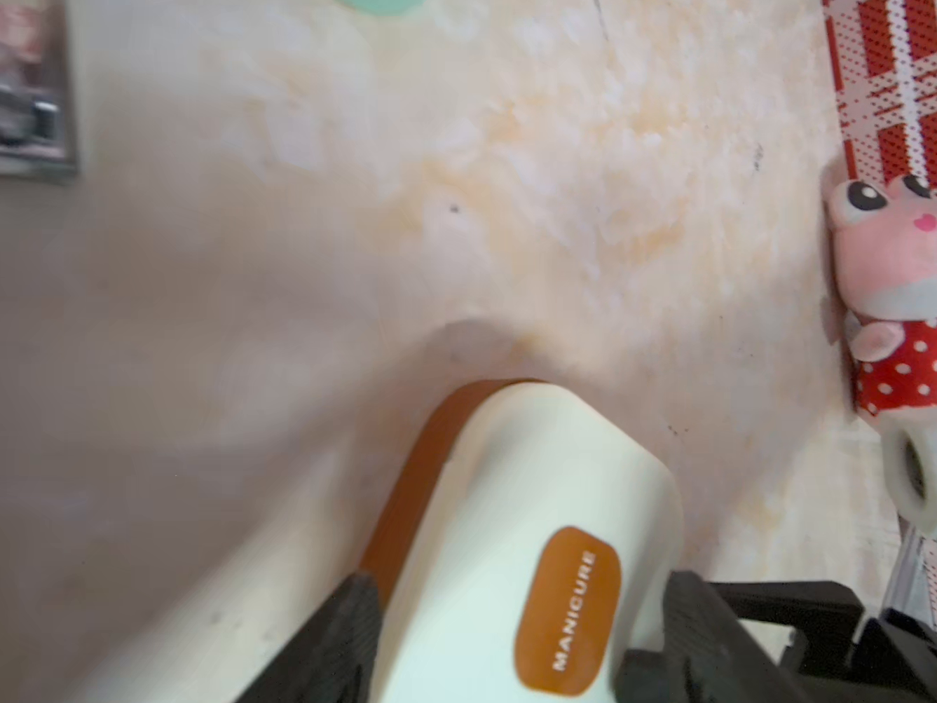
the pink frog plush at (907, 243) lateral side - right
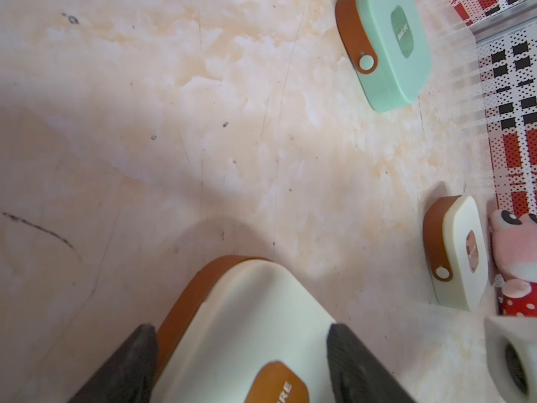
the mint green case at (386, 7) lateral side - right
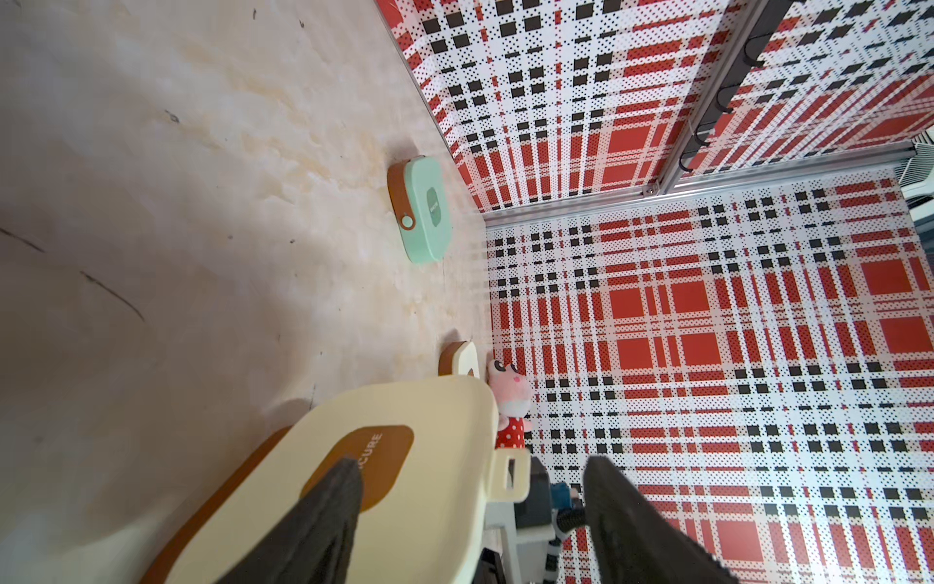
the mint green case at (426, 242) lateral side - left
